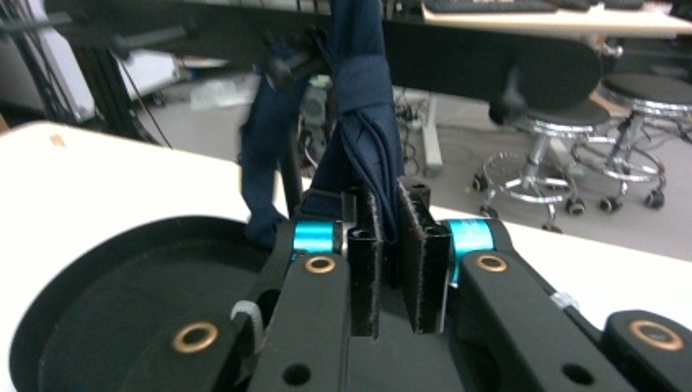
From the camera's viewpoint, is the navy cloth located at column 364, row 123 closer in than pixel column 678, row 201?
yep
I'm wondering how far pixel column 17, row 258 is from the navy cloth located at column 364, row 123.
It comes to 13.4 inches.
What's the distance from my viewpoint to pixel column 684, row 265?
12.0 inches.
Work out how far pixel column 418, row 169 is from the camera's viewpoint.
Around 63.8 inches.
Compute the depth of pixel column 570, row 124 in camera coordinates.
About 40.8 inches.
